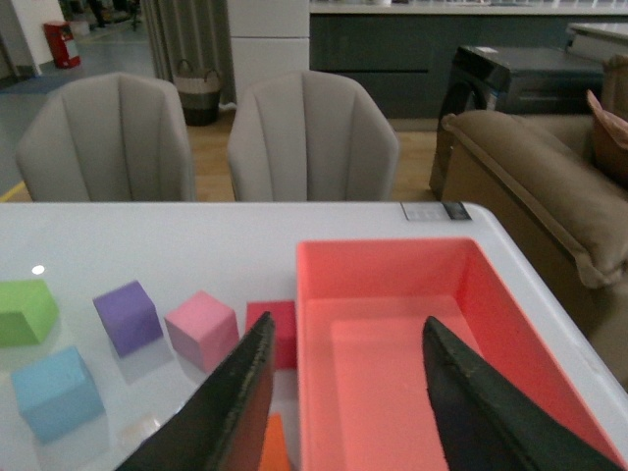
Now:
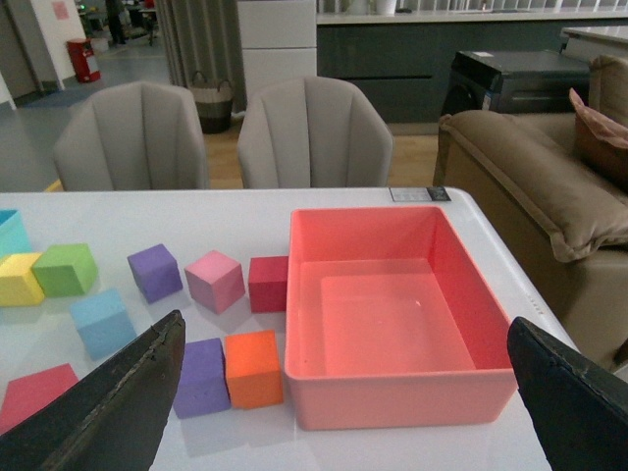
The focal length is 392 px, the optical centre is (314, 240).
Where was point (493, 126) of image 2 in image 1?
[502, 129]
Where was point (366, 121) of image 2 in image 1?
[371, 122]
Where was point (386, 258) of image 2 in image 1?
[406, 295]
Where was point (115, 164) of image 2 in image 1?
[88, 166]
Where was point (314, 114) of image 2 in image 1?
[313, 114]
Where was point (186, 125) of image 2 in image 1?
[170, 124]
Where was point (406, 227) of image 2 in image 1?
[433, 261]
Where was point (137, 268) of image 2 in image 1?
[106, 316]
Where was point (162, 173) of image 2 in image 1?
[142, 177]
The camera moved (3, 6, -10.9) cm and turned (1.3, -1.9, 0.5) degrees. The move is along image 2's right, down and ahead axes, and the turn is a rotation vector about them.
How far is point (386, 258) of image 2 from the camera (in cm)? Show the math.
Same point in image 1: (406, 295)
Lens distortion: small
Corrected for the turn = (406, 295) rotated by (-1.3, 1.9, -0.5) degrees = (421, 304)
Shift in y = 304 - 258 = 46 px
Pixels from centre = 304 - 240 = 64 px
Depth = (focal length * move down - pixels from centre * move ahead) / shift = (392 * 6 - 64 * (-10.9)) / 46 = (2352 - (-697.6)) / 46 = 3049.6 / 46 = 66.3 cm
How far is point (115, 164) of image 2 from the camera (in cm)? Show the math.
Same point in image 1: (88, 166)
Lens distortion: small
Corrected for the turn = (88, 166) rotated by (-1.3, 1.9, -0.5) degrees = (105, 178)
Shift in y = 178 - 164 = 14 px
Pixels from centre = 178 - 240 = -62 px
Depth = (focal length * move down - pixels from centre * move ahead) / shift = (392 * 6 - (-62) * (-10.9)) / 14 = (2352 - 675.8) / 14 = 1676.2 / 14 = 119.7 cm
